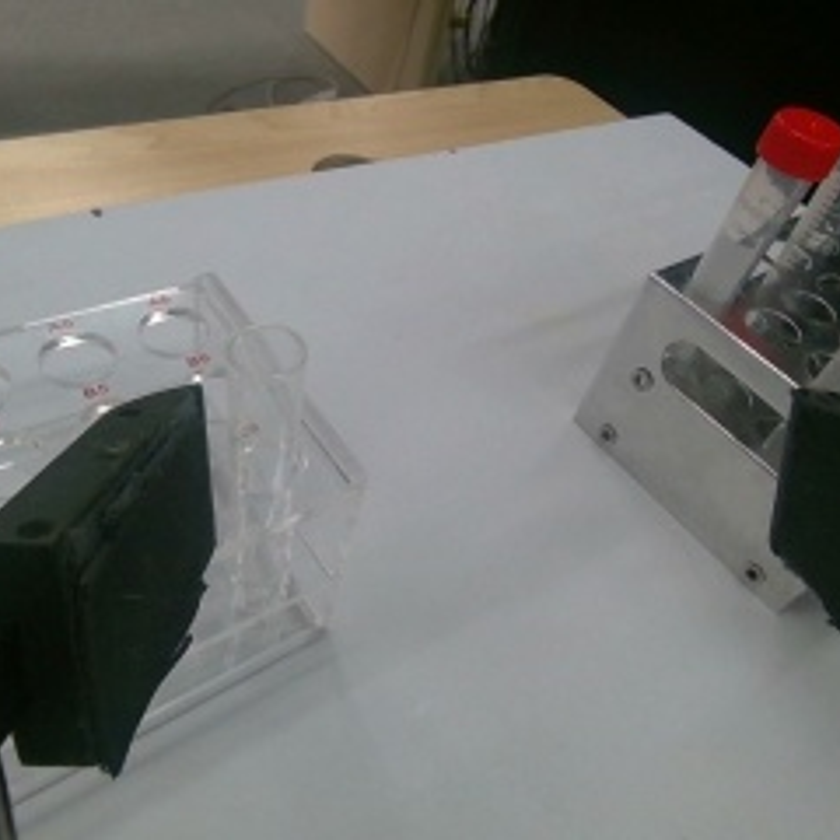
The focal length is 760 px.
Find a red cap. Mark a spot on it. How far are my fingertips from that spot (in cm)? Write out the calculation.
Where the fingertips would meet: at (483, 433), depth ≈ 11.2 cm
Red cap: at (799, 145), depth ≈ 20.4 cm
Ahead = object depth − fingertip depth = 20.4 − 11.2 = 9.2 cm
Right of the fingertips ≈ 9.4 cm
Down from the fingertips ≈ -7.6 cm
Straight-line distance = √(ahead² + right² + down²) = √(9.2² + 9.4² + (-7.6)²) = 15.2 cm
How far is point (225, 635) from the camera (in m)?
0.197
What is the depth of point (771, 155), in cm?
21.0
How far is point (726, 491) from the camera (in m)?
0.259
